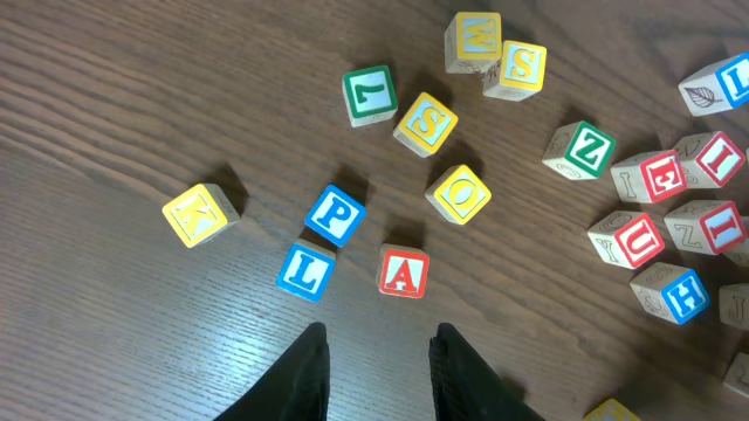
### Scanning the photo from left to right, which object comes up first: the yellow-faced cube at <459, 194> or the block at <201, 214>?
the block

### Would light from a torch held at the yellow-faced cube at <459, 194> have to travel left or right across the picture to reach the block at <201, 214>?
left

